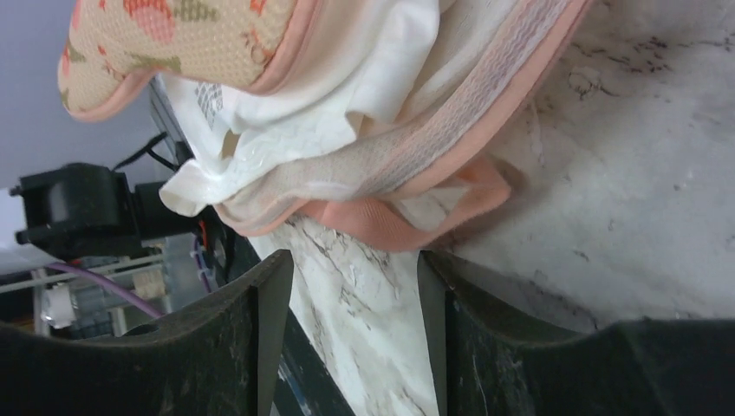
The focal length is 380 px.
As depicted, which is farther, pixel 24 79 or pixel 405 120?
pixel 24 79

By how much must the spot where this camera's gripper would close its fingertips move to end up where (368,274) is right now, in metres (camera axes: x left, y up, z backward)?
(-0.006, -0.014, -0.040)

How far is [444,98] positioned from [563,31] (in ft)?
0.10

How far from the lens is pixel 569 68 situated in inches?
3.82

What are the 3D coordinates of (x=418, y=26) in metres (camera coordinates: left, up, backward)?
(-0.011, 0.043, -0.086)

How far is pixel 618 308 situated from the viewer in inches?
3.84

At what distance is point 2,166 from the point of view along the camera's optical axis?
544 millimetres

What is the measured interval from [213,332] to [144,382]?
0.070 ft

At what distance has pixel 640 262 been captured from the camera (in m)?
0.09

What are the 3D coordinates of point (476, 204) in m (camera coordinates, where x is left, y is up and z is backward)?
(-0.033, 0.002, -0.116)

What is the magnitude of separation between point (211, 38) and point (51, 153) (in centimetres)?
63.9

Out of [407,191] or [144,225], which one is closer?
[407,191]

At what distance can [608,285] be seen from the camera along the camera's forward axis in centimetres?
9.9

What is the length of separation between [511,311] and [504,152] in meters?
0.05

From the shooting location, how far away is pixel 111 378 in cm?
4.7

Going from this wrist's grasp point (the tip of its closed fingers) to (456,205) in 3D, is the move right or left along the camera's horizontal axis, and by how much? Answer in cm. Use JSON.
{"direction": "right", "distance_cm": 3.6}

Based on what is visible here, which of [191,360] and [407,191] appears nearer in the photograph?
[191,360]

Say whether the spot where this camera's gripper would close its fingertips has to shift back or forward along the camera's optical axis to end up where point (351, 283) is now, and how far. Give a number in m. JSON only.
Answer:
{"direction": "forward", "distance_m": 0.055}

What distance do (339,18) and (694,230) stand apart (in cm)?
9.7

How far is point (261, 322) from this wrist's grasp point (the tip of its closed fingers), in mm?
55

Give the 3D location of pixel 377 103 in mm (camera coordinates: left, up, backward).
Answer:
(-2, 26, -90)

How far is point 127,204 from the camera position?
370 millimetres

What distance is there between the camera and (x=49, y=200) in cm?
32.7

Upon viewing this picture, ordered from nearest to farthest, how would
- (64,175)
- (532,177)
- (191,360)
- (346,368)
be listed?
1. (191,360)
2. (532,177)
3. (346,368)
4. (64,175)

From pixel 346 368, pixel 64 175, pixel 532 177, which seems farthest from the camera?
pixel 64 175

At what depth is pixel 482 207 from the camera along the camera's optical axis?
11.5cm

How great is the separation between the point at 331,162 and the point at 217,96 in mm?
63
